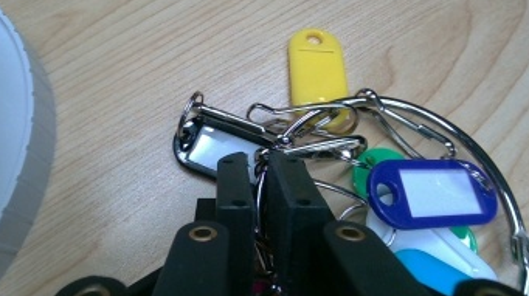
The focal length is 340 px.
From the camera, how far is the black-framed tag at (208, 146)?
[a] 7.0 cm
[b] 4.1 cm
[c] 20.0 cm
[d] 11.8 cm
[d]
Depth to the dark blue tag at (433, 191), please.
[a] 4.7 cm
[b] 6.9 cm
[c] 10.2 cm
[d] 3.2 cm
[c]
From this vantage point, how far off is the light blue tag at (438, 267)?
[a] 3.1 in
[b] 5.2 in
[a]
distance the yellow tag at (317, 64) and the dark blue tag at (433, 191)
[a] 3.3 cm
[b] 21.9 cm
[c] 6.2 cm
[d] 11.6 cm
[c]
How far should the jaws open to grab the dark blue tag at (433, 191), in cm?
2.1 cm
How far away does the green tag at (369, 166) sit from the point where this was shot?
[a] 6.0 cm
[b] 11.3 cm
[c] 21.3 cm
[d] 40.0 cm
[b]
